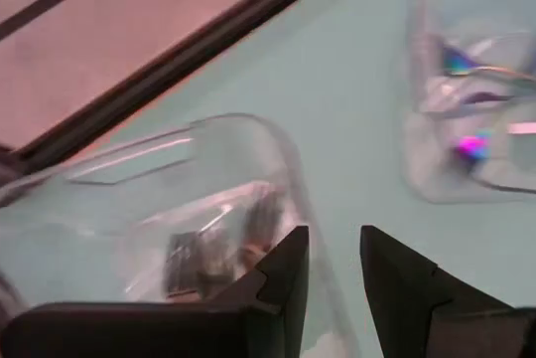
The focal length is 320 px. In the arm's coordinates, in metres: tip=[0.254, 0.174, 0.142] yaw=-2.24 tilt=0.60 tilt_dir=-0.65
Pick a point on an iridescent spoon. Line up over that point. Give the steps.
Iridescent spoon: pixel (461, 66)
Where the gripper would land: (320, 253)
Gap right in the image ≈ 0.125 m
Gap up in the image ≈ 0.156 m
Image right, in the arm's axes = (cos(yaw), sin(yaw)) = (cos(-2.24), sin(-2.24)) = (-0.620, -0.784)
Image up, in the arm's axes = (-sin(yaw), cos(yaw)) = (0.784, -0.620)
Move = gap right × image right + gap up × image up = 0.125 × (-0.620, -0.784) + 0.156 × (0.784, -0.620) = (0.045, -0.195) m
Target = tip + move = (0.254, 0.174) + (0.045, -0.195) = (0.299, -0.021) m
Distance to move = √(0.045² + (-0.195)²) = 0.200 m
Already lined up (within 0.02 m)? 0.200 ≥ 0.02, so no
